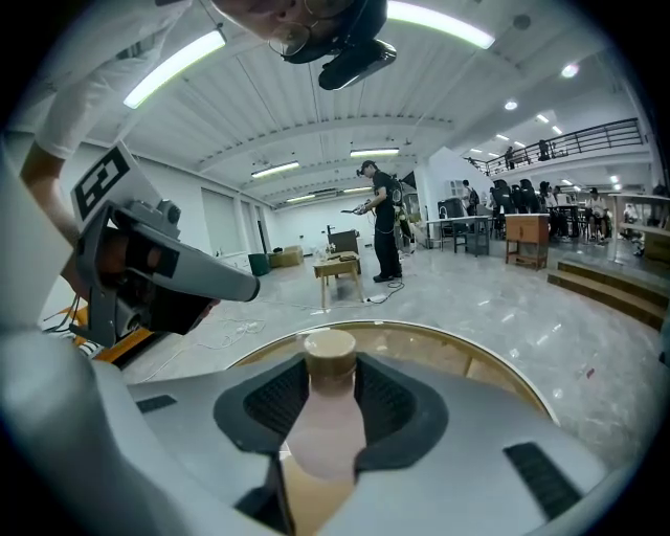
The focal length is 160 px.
1. Find a small wooden table. Give the pixel, then the depth in m.
x=340, y=267, 1.45 m
2. Is the spot at x=426, y=228 out past 9 m from the camera? True or false?
false
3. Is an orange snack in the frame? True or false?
false
